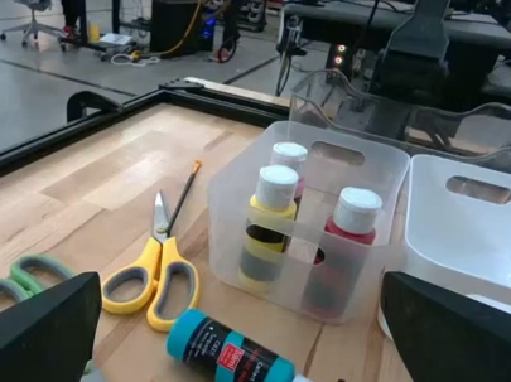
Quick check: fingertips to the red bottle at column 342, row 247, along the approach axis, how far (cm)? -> 14.8 centimetres ahead.
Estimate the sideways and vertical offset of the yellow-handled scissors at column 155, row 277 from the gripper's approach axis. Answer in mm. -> It's 52 millimetres left and 104 millimetres down.
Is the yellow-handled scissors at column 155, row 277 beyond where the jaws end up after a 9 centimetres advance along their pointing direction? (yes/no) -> yes
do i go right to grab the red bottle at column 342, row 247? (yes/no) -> yes
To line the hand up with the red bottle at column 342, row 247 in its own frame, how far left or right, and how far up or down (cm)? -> Shift 7.8 centimetres right and 5.5 centimetres down.
